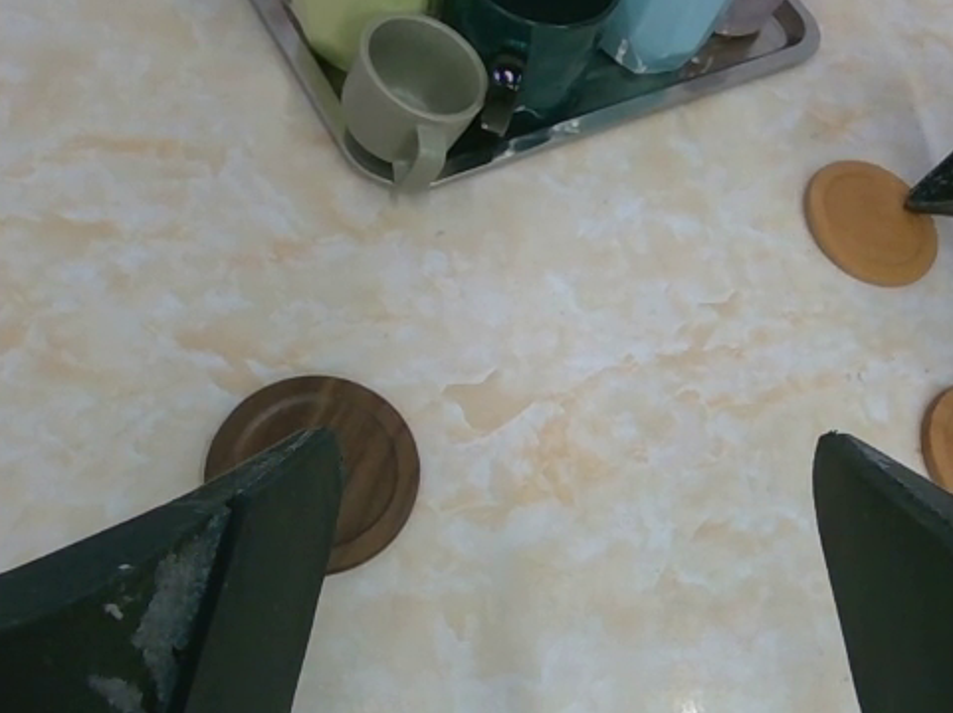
How far would my fingertips travel in a straight line to get to the grey-olive cup @ (x=407, y=127)?
[A] 297 millimetres [B] 543 millimetres
[A] 297 millimetres
